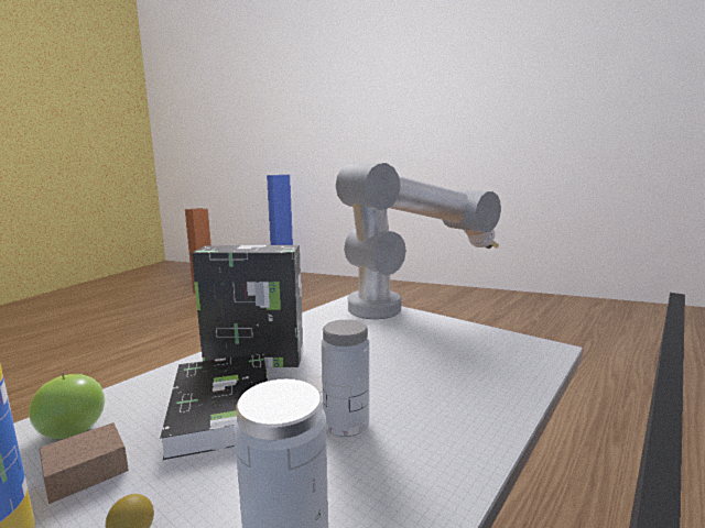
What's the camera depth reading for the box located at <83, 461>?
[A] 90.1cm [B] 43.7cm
[B]
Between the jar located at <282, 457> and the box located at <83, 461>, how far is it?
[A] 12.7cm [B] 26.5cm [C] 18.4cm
[B]
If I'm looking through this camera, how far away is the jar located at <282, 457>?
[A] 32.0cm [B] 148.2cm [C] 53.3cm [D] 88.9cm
[A]
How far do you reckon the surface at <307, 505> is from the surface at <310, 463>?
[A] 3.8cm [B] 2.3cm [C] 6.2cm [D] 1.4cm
[A]
